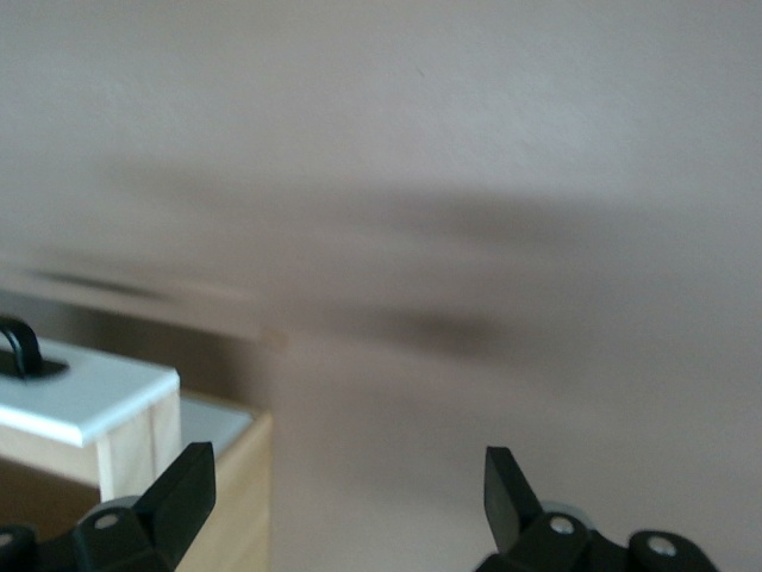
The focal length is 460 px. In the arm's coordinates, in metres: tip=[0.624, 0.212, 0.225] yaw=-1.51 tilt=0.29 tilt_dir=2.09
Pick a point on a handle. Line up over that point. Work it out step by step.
Handle: pixel (27, 360)
Where the gripper would land: (440, 296)
Offset right in the picture ~ -0.242 m
Offset up in the picture ~ -0.014 m
Picture right, in the arm's axes = (cos(yaw), sin(yaw)) = (cos(-1.51), sin(-1.51)) = (0.061, -0.998)
Picture up, in the arm's axes = (-sin(yaw), cos(yaw)) = (0.998, 0.061)
Move = offset right * picture right + offset up * picture up = -0.242 * (0.061, -0.998) + (-0.014) * (0.998, 0.061) = (-0.029, 0.241) m
New position = tip + move = (0.624, 0.212) + (-0.029, 0.241) = (0.595, 0.453) m
Length of the move = sqrt((-0.029)**2 + 0.241**2) = 0.243 m
Already lined up (within 0.02 m)? 0.243 >= 0.02, so no
